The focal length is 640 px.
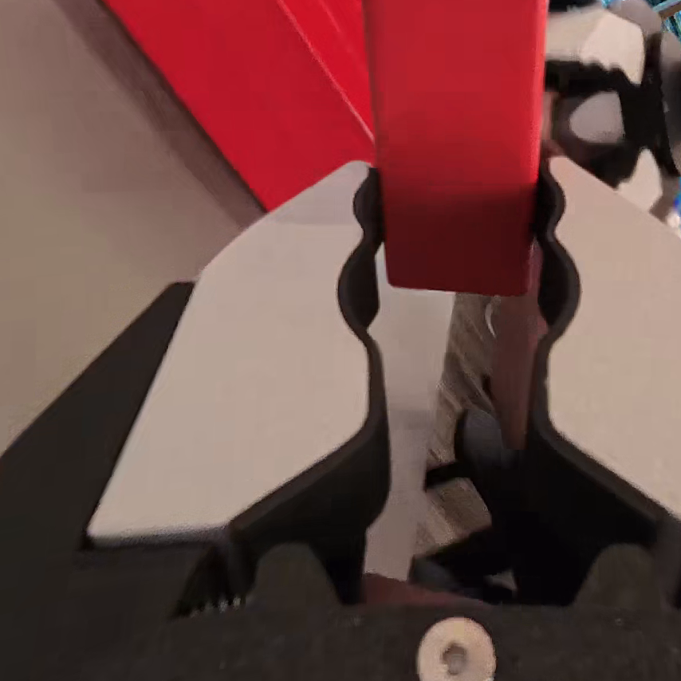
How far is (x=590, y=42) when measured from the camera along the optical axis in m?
0.21

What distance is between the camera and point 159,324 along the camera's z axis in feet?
0.31

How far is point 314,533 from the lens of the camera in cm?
7.6

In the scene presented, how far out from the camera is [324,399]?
0.08m

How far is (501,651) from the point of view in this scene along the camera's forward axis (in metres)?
0.05

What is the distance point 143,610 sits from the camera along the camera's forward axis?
6.6cm
